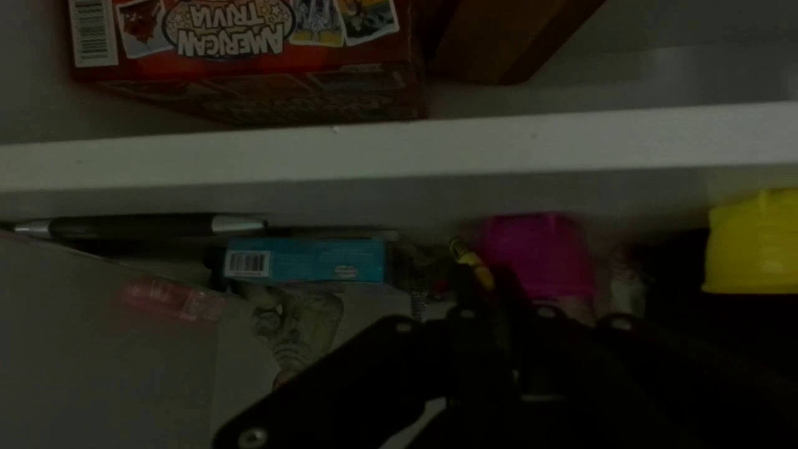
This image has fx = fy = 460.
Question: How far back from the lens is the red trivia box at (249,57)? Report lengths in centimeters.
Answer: 34.1 cm.

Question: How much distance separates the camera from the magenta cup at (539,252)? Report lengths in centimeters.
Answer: 19.8 cm.

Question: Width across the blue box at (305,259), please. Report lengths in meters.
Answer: 0.022 m.

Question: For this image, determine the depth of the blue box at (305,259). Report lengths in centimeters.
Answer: 23.5 cm.

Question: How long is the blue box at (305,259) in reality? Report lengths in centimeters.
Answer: 8.7 cm.

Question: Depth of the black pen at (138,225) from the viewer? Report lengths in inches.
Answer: 8.7 in.

